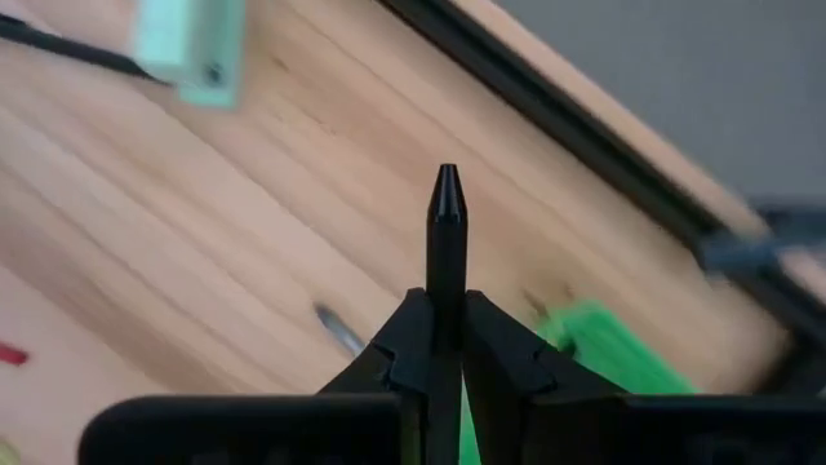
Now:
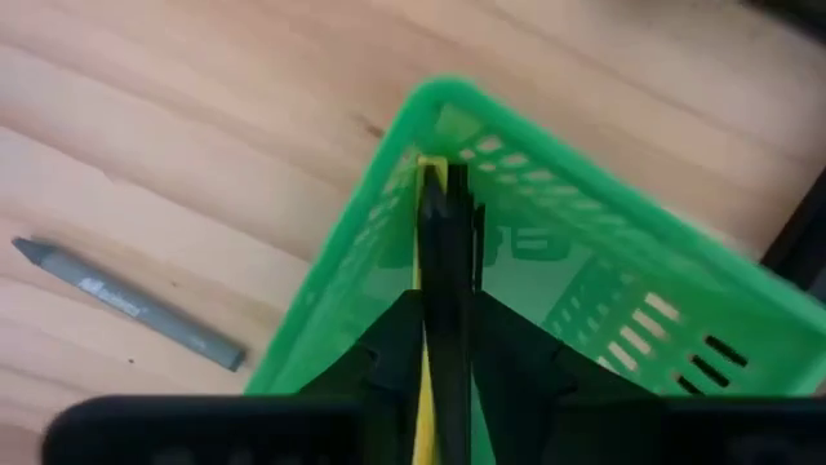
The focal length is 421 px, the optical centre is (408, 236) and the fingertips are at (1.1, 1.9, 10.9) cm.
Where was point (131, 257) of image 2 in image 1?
[360, 322]
